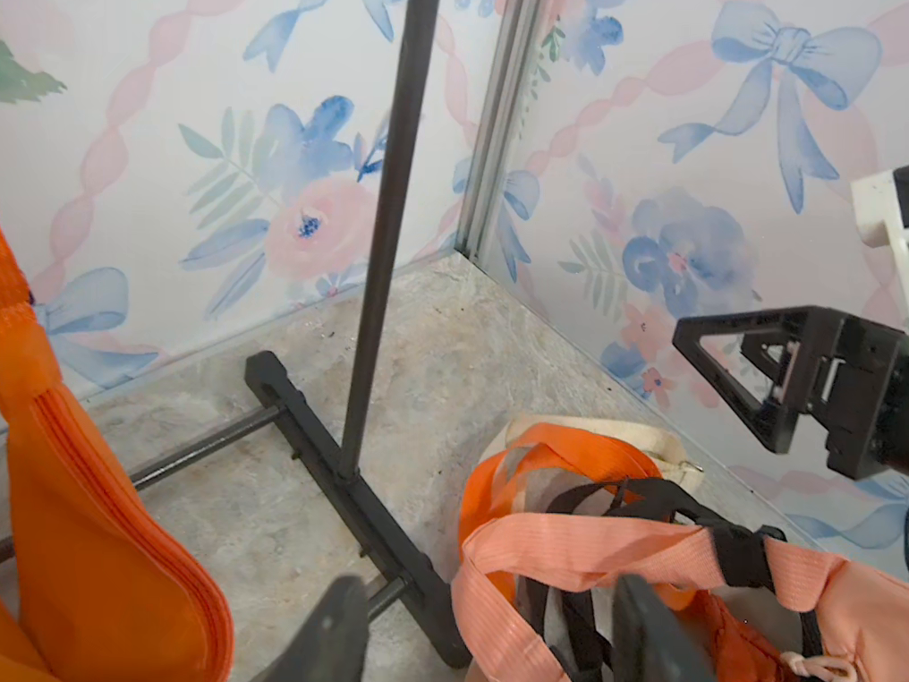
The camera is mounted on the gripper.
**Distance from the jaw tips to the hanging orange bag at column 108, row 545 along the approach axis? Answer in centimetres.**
Approximately 14.4 centimetres.

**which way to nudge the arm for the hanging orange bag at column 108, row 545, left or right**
Going by the photo, left.

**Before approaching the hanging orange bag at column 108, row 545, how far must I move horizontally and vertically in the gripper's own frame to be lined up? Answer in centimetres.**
Move 19.1 centimetres to the left and 16.7 centimetres down.

